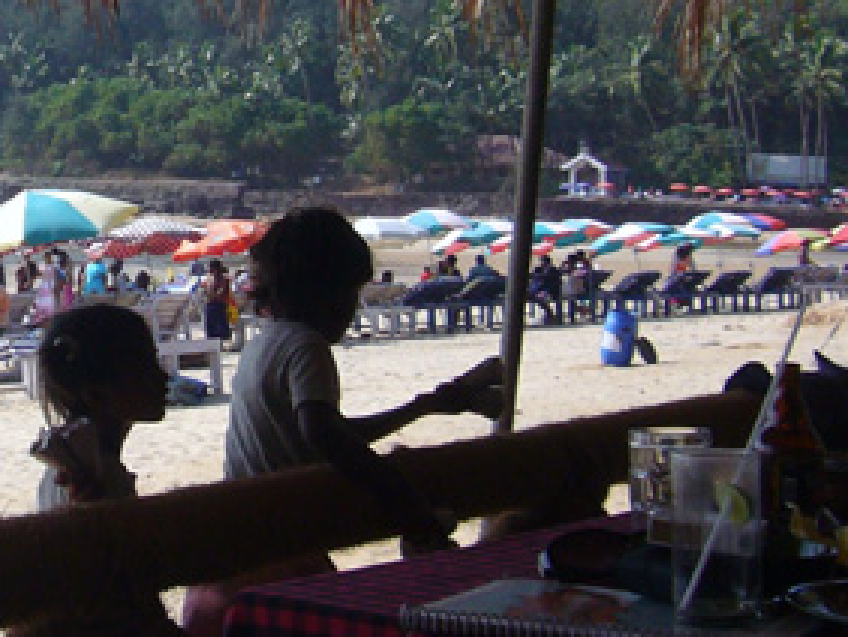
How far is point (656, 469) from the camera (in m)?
1.83
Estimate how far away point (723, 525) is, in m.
1.54
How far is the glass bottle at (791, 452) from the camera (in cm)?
209.8
